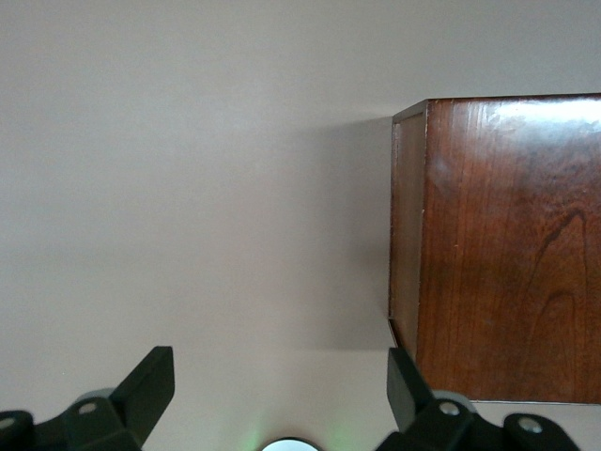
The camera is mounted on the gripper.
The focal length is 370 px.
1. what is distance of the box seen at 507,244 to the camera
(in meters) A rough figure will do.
0.39
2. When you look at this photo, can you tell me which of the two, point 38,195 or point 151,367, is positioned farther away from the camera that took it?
point 38,195
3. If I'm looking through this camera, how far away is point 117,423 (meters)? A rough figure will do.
0.10
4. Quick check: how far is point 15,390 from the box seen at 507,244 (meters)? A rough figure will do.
0.93
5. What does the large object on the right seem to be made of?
It seems to be made of polished wood or something with a wood-grain finish.
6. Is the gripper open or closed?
It is open.
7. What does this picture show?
A glossy reddish-brown box-shaped object sits at the right against a plain pale background, with two black gripper fingers and part of a bright white rounded shape along the bottom edge.
